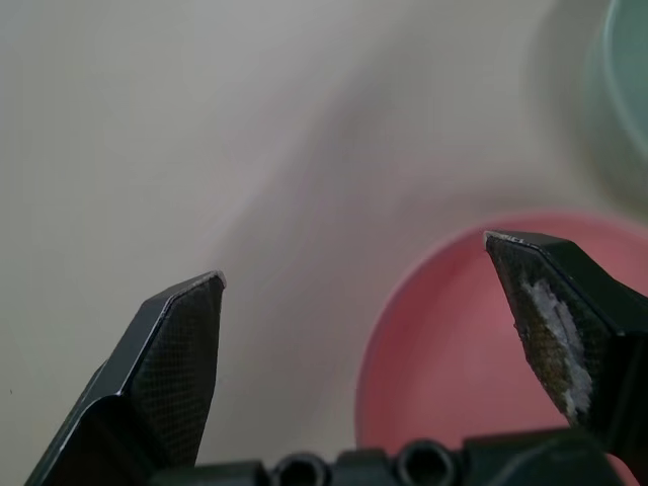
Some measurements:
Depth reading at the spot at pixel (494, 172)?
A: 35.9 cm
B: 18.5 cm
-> B
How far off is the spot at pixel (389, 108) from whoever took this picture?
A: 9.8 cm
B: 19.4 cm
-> B
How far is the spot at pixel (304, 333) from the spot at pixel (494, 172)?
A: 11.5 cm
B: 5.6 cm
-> A
